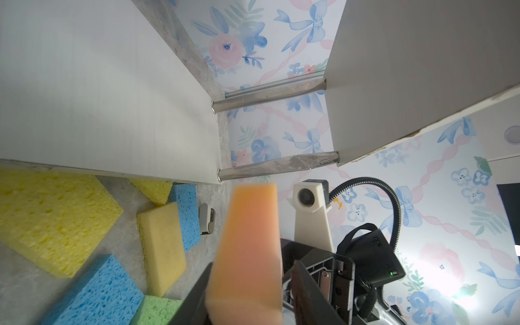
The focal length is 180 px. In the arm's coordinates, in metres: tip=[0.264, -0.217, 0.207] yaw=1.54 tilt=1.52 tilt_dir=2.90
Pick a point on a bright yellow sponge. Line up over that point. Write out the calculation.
Bright yellow sponge: at (60, 211)
Spot straight below the gripper: (55, 290)
Error right in the image ≈ -0.010 m, ignoring height (the point only appears right of the landing spot because of the viewpoint)
Error up in the image ≈ 0.059 m
Image right, in the arm's axes = (cos(yaw), sin(yaw)) = (cos(1.54), sin(1.54)) = (0.031, 1.000)
Image up, in the arm's axes = (-sin(yaw), cos(yaw)) = (-1.000, 0.031)
Move = error right × image right + error up × image up = -0.010 × (0.031, 1.000) + 0.059 × (-1.000, 0.031) = (-0.059, -0.008) m
Target = tip + move = (0.264, -0.217) + (-0.059, -0.008) = (0.205, -0.225) m
Length of the move = √((-0.059)² + (-0.008)²) = 0.060 m
Already lined up (within 0.02 m)? 0.060 ≥ 0.02, so no
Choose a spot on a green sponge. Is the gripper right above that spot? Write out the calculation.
Green sponge: at (158, 309)
Spot straight below the gripper: (55, 290)
Error right in the image ≈ 0.165 m
Error up in the image ≈ 0.034 m, ignoring height (the point only appears below the landing spot because of the viewpoint)
Image right, in the arm's axes = (cos(yaw), sin(yaw)) = (cos(1.54), sin(1.54)) = (0.031, 1.000)
Image up, in the arm's axes = (-sin(yaw), cos(yaw)) = (-1.000, 0.031)
Move = error right × image right + error up × image up = 0.165 × (0.031, 1.000) + 0.034 × (-1.000, 0.031) = (-0.029, 0.166) m
Target = tip + move = (0.264, -0.217) + (-0.029, 0.166) = (0.235, -0.051) m
Length of the move = √((-0.029)² + 0.166²) = 0.169 m
Lined up (within 0.02 m)? 0.169 ≥ 0.02, so no
